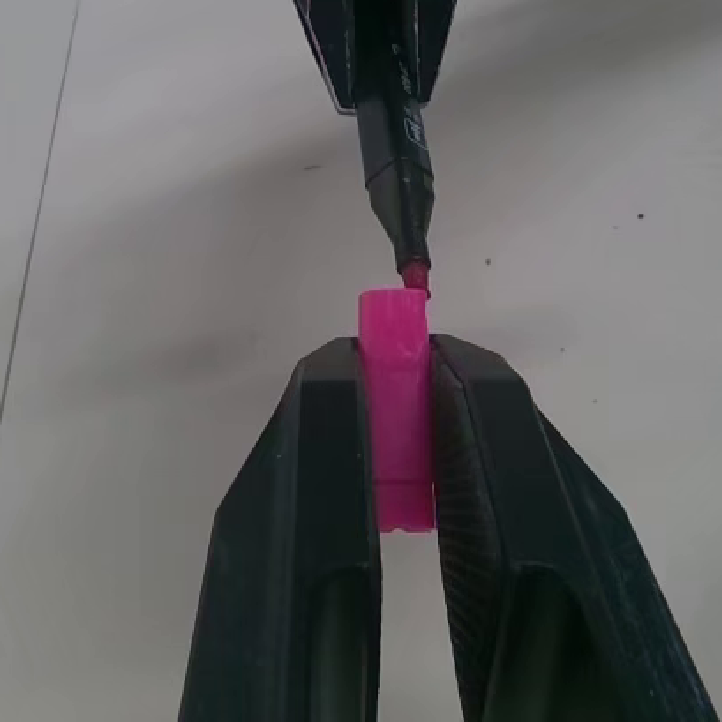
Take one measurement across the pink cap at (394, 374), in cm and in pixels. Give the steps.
Real size ≈ 3.1 cm
Endpoints: (391, 288), (402, 528)
Apparent size = √((402 − 391)² + (528 − 288)²) = 240 px
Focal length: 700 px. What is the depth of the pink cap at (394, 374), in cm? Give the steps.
Distance = focal length × real size / apparent size = 700 × 3.1 / 240 = 9.0 cm
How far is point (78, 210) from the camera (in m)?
0.29
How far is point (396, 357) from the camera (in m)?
0.09
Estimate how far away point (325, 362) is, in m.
0.09
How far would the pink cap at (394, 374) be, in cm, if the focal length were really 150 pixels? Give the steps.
Distance = focal length × real size / apparent size = 150 × 3.1 / 240 = 1.9 cm
